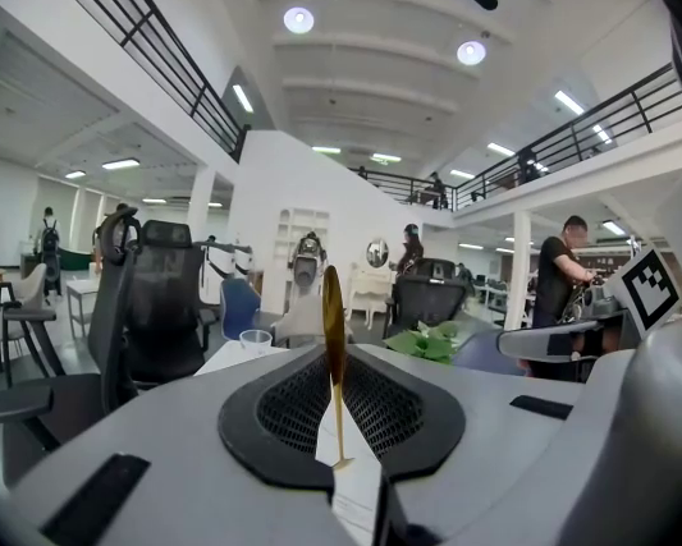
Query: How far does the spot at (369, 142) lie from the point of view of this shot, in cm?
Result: About 615.9 centimetres
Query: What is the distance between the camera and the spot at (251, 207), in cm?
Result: About 317.5 centimetres
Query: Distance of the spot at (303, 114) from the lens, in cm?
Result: About 491.4 centimetres
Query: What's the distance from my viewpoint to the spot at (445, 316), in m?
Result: About 1.338 metres
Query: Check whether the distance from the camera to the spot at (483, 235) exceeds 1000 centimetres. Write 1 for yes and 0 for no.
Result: 0
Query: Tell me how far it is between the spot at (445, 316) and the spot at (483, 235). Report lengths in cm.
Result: About 632.1 centimetres
